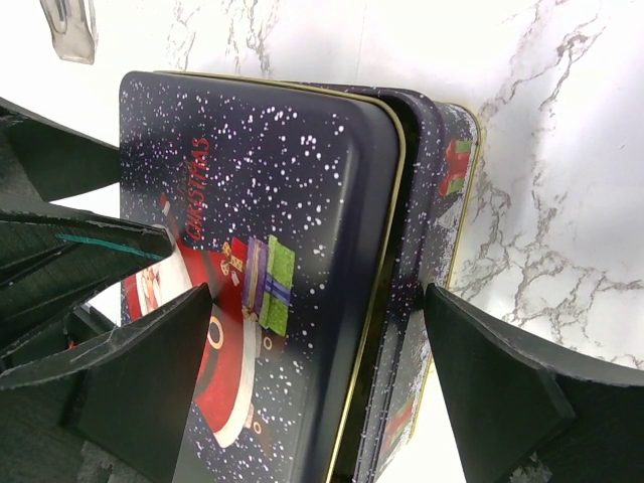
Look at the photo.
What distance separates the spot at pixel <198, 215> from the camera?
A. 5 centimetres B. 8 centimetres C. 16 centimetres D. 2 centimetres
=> C.
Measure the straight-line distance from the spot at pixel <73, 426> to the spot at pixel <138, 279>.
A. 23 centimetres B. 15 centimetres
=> B.
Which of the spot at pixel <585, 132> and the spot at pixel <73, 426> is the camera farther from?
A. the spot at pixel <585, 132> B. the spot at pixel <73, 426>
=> A.
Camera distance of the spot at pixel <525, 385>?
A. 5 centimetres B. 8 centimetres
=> B.
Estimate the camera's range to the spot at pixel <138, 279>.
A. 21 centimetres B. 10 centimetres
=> A.
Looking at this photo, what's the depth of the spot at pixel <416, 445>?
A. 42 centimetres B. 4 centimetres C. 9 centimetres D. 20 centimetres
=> D.
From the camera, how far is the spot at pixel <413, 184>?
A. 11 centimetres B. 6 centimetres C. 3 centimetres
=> A.
